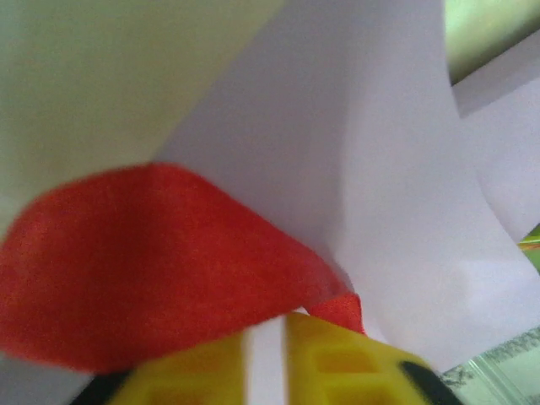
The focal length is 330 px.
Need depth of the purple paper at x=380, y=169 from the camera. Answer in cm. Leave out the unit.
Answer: 9.8
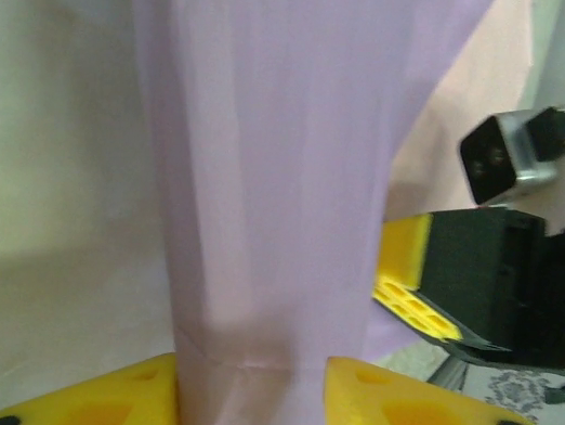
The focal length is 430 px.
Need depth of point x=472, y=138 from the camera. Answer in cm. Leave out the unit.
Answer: 24.8
